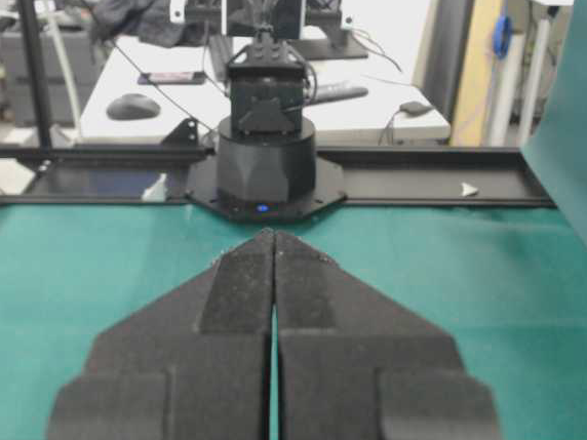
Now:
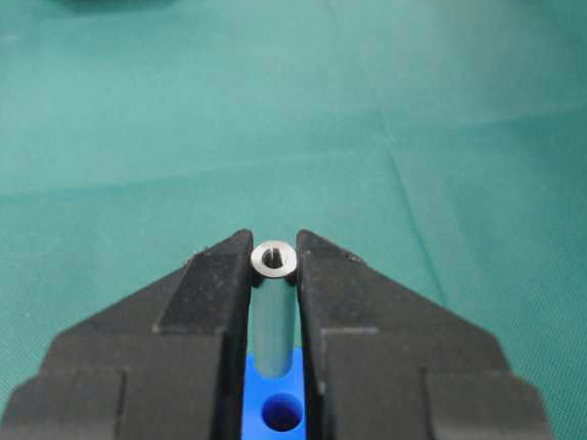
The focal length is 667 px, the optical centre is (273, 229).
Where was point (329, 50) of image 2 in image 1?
[393, 276]
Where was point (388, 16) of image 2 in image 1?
[431, 261]
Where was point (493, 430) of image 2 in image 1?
on the gripper
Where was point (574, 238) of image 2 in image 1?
[525, 392]
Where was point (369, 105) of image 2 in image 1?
[414, 308]
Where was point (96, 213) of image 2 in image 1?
hidden
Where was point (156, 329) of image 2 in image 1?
on the gripper
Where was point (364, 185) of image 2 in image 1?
hidden
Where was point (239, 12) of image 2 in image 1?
[340, 248]
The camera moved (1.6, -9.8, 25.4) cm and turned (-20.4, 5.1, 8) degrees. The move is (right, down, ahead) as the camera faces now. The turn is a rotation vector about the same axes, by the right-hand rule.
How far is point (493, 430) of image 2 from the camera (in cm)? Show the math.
Match in image 1: it moves with the camera, so can't triangulate
Estimated depth ≈ 7.9 cm
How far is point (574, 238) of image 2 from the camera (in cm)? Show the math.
Match in image 1: (525, 392)
Lens distortion: small
With the camera's turn undone = (525, 392) rotated by (20.4, -5.1, -8) degrees = (459, 119)
Shift in y = 119 − 238 = -119 px
Pixels from centre = 119 − 229 = -110 px
Depth = (focal length × move down − pixels from centre × move ahead) / shift = (667 × (-9.8) − (-110) × 25.4) / (-119) = (-6536.6 − (-2794)) / (-119) = -3742.6 / (-119) = 31.5 cm
